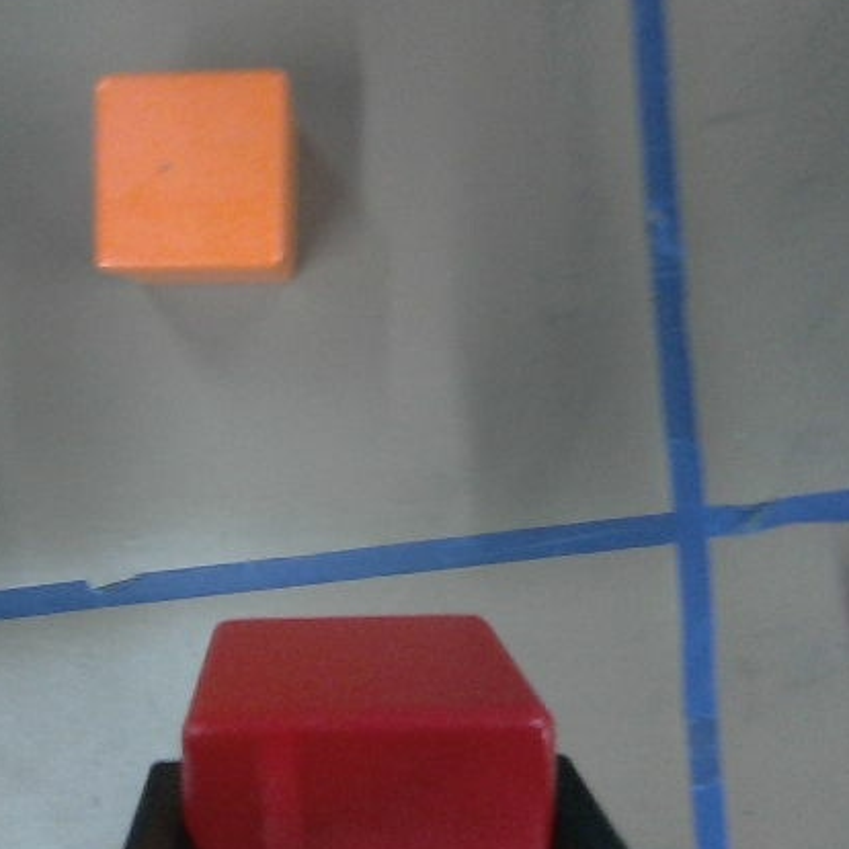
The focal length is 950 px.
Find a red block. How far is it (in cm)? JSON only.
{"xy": [372, 757], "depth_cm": 12.8}
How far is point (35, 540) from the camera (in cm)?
30.9
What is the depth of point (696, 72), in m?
0.28
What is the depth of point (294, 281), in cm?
29.4
